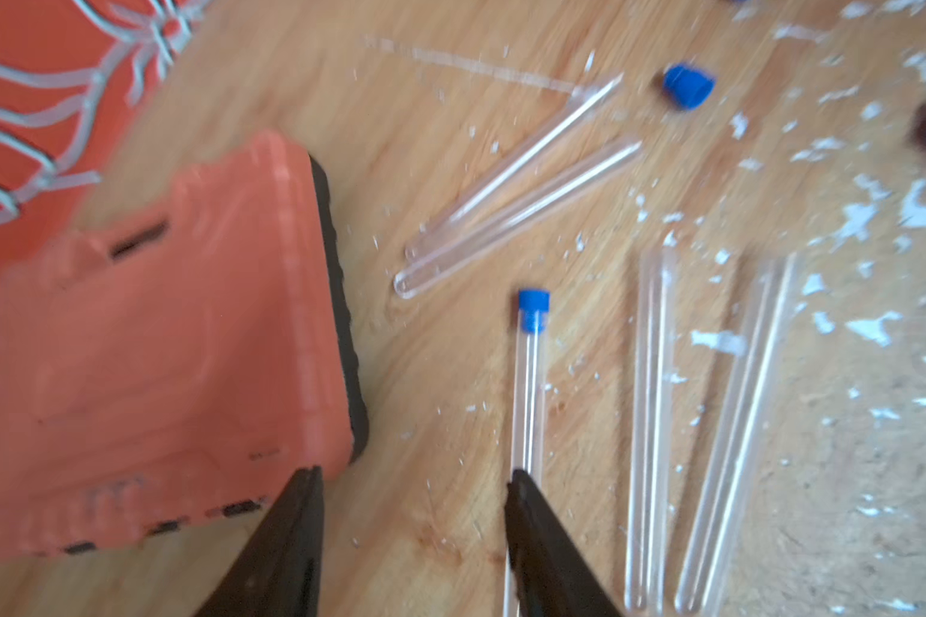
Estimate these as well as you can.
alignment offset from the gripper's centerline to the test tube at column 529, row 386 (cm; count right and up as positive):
[5.7, -6.0]
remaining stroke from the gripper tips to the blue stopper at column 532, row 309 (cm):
11.3
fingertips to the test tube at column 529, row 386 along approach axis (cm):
9.7
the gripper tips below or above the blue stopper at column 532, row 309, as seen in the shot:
below
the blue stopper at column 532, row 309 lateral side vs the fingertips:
right
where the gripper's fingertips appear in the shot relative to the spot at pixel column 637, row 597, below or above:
above
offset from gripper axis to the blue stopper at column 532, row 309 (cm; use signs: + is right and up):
[5.8, -2.6]
